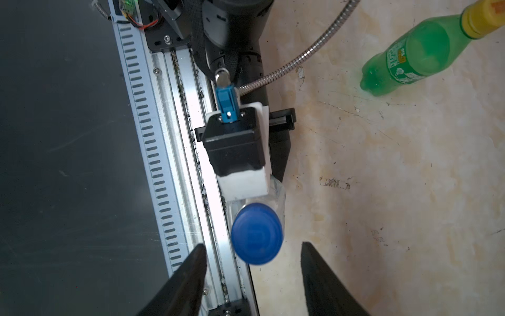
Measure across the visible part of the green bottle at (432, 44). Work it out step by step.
Actual span ≈ 6.0 cm
Edge pixels: (418, 24), (449, 66)
Apparent span = √((449 - 418)² + (66 - 24)²) = 52 px
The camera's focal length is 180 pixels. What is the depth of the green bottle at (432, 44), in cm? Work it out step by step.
Depth = focal length · actual span / apparent span = 180 · 6.0 / 52 = 20.8 cm
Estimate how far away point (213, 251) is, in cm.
30.4
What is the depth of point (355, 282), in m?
0.323
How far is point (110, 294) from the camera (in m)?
0.293
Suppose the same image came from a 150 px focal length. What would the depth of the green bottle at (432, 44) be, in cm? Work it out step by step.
Depth = focal length · actual span / apparent span = 150 · 6.0 / 52 = 17.3 cm
